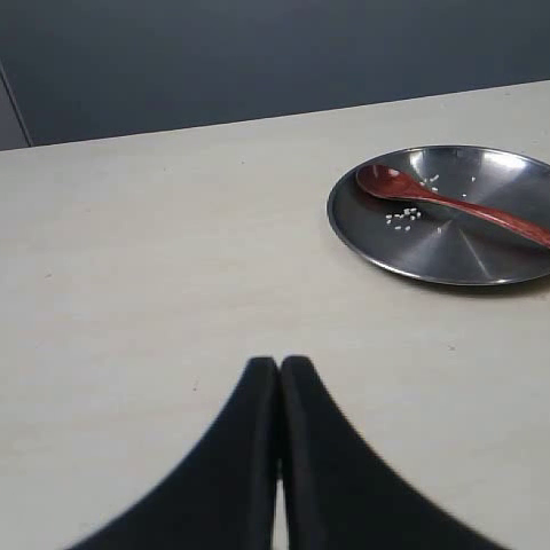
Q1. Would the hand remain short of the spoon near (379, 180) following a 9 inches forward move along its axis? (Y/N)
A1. Y

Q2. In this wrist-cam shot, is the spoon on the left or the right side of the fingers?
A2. right

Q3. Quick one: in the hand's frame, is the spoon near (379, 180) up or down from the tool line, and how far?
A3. down: 1.8 inches

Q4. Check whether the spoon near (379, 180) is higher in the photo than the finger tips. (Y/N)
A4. Y

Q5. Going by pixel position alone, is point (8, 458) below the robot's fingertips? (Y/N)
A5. Y

